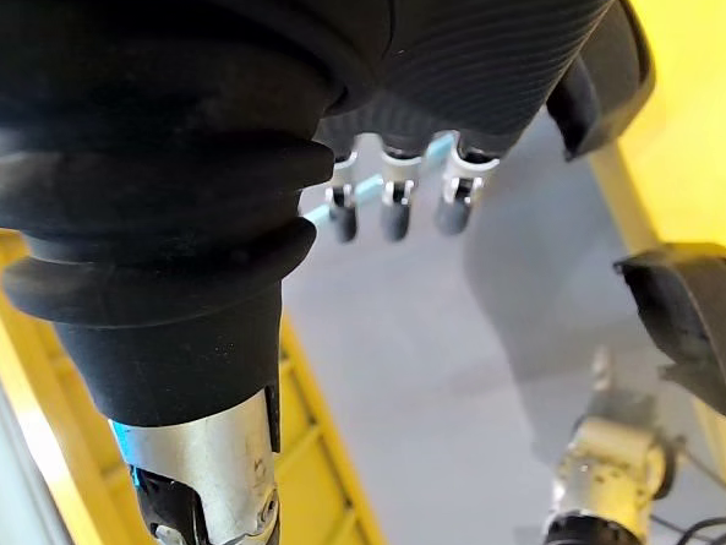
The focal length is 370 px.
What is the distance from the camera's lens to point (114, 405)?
0.06 meters

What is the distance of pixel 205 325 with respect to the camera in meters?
0.06

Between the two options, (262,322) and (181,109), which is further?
(262,322)

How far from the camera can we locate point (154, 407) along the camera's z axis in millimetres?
64

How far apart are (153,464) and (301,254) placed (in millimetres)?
49

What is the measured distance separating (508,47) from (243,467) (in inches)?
3.74

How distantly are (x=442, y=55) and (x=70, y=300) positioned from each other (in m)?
0.07

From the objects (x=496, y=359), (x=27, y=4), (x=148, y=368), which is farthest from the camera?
(x=496, y=359)

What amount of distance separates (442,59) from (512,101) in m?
0.02

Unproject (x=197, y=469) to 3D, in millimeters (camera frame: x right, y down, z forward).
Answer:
(-33, 39, 70)

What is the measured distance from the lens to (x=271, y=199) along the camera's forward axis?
5.8cm

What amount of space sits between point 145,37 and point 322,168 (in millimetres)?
32

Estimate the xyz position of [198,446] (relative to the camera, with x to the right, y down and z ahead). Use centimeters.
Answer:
(-3.2, 3.4, 6.9)

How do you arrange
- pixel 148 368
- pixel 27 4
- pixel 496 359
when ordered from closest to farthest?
1. pixel 27 4
2. pixel 148 368
3. pixel 496 359

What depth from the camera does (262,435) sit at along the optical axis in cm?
7.7

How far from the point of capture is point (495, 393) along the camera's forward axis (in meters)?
0.64

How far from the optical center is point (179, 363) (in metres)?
0.06

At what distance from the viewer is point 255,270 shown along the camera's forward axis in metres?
0.06

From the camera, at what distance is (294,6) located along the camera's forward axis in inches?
1.75

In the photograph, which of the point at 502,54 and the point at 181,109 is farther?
the point at 502,54

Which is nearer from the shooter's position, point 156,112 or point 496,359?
point 156,112

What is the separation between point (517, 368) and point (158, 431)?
2.098 ft

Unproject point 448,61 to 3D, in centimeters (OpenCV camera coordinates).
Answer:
(1.5, -3.8, 6.9)
